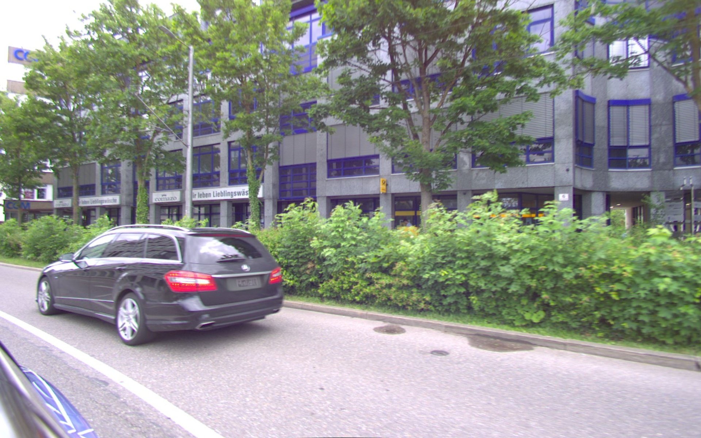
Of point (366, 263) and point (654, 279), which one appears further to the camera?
point (366, 263)

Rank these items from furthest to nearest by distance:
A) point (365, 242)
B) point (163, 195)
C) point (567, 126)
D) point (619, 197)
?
point (163, 195)
point (619, 197)
point (567, 126)
point (365, 242)

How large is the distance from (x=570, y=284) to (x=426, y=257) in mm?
1987

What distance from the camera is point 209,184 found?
24.1 meters

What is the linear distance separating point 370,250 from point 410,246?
106 centimetres

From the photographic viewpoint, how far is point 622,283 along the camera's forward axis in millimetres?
4538

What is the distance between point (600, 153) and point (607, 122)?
1345mm

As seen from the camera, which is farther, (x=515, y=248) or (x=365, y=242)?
(x=365, y=242)

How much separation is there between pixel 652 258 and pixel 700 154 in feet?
50.6

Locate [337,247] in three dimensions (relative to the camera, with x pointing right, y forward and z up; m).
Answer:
(-0.15, 7.18, -0.58)

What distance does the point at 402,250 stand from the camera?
20.3 ft

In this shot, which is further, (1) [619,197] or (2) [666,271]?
(1) [619,197]

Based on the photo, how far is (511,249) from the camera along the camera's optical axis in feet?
16.3

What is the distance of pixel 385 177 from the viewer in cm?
1776

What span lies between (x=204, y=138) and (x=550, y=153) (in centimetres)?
2028

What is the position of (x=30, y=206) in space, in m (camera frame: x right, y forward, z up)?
(-36.22, 41.96, 1.22)

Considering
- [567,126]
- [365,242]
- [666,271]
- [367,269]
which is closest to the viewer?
[666,271]

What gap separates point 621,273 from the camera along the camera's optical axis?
449 centimetres

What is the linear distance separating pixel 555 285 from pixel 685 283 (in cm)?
130

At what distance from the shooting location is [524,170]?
1473 centimetres

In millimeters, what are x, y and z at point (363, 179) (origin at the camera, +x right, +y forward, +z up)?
(947, 18315, 1861)

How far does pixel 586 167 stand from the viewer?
15540 mm

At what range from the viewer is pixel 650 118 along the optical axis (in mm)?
15714
